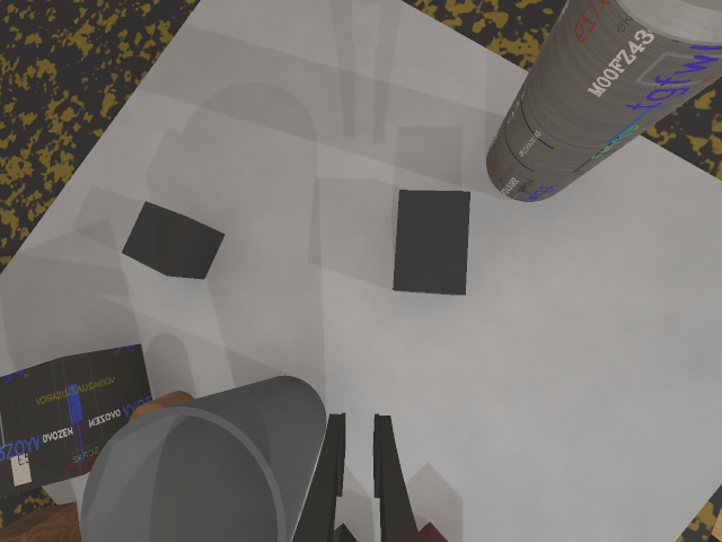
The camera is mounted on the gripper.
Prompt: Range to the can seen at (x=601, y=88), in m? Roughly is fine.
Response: About 0.10 m from the camera.

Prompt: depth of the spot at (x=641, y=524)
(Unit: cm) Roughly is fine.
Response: 18 cm.

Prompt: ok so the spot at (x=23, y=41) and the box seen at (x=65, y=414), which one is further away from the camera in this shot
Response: The spot at (x=23, y=41) is farther.

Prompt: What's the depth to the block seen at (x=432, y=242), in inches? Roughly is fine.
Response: 7 in or so.

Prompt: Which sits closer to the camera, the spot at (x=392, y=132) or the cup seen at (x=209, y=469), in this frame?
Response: The closer one is the cup seen at (x=209, y=469).

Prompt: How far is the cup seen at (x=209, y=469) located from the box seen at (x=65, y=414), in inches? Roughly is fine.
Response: It's about 3 in.

